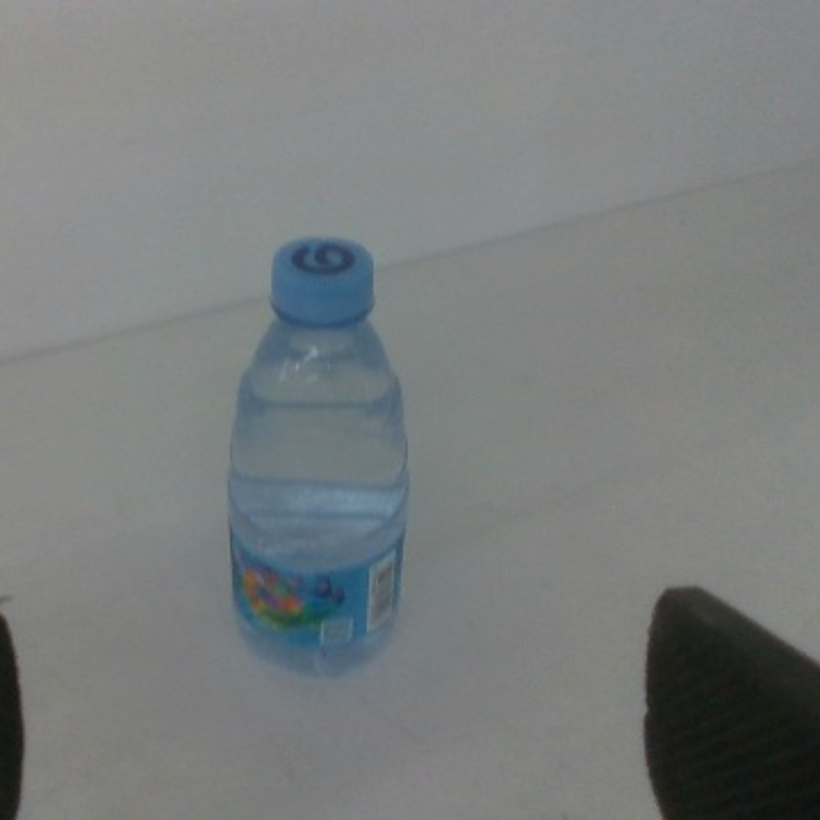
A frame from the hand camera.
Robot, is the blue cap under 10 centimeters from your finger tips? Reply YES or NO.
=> NO
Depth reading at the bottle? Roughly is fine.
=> 32 centimeters
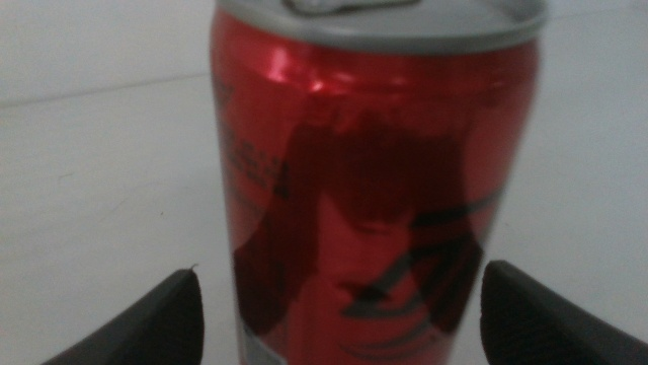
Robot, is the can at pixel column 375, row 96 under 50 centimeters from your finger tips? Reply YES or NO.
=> YES
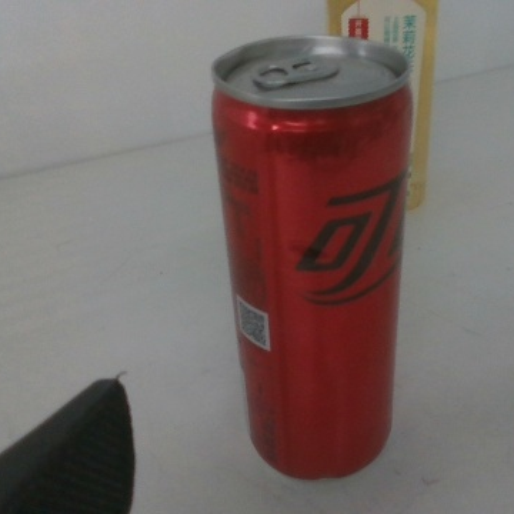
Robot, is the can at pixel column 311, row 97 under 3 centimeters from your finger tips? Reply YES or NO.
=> NO
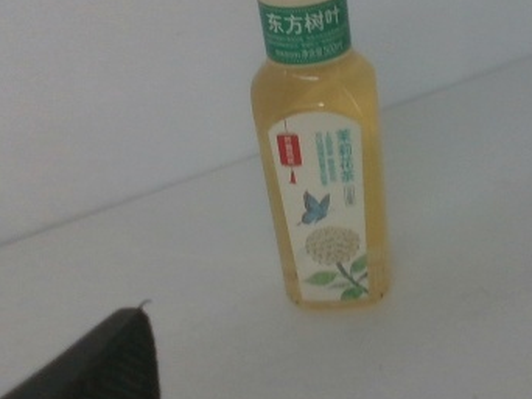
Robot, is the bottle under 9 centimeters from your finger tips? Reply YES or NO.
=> NO
